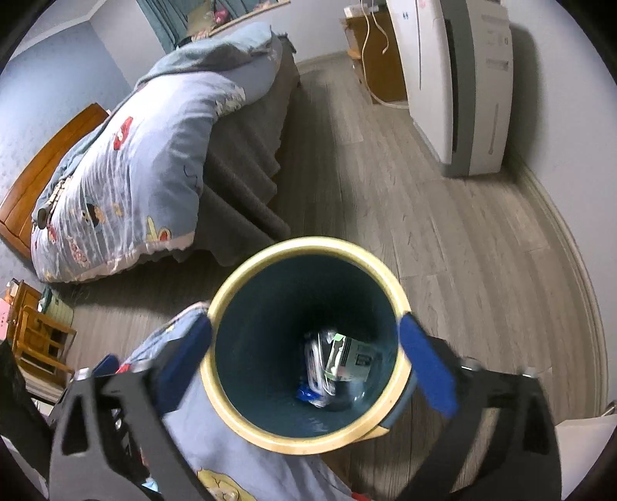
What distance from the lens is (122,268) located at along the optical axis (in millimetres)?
546

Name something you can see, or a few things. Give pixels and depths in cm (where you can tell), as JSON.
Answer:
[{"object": "small wooden chair", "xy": [38, 339]}, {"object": "carton", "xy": [354, 358], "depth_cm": 37.6}]

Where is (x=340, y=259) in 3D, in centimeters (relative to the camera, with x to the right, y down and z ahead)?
(4.4, 0.9, 29.2)

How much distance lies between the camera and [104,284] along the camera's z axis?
3.163ft

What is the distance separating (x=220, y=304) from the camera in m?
0.302

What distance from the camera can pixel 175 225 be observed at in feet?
0.937

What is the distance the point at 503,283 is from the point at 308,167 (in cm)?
74.6

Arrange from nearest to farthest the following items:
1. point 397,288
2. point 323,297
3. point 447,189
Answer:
1. point 397,288
2. point 323,297
3. point 447,189

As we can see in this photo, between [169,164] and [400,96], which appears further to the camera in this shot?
[400,96]

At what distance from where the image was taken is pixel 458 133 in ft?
1.592

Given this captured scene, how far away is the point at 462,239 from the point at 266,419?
56.6 centimetres

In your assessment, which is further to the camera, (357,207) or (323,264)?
(357,207)

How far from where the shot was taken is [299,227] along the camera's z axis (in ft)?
2.292

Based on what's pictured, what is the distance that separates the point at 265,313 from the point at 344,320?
15.8 centimetres

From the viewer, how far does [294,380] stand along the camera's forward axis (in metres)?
0.397

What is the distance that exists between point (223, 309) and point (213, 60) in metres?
0.518

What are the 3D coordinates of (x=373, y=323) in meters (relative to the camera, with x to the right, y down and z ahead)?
(0.117, 0.122, 0.385)

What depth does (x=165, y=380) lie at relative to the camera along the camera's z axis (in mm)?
63
